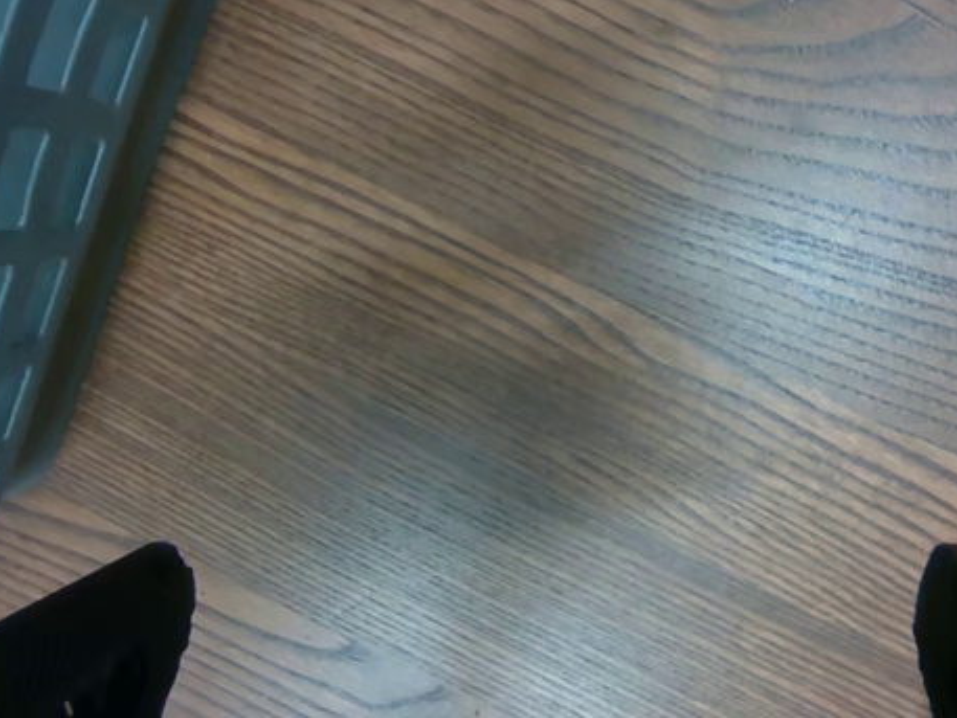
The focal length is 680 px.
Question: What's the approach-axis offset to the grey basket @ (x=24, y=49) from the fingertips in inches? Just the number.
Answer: 3.7

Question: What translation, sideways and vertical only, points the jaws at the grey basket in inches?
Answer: left 4.6 / up 2.6

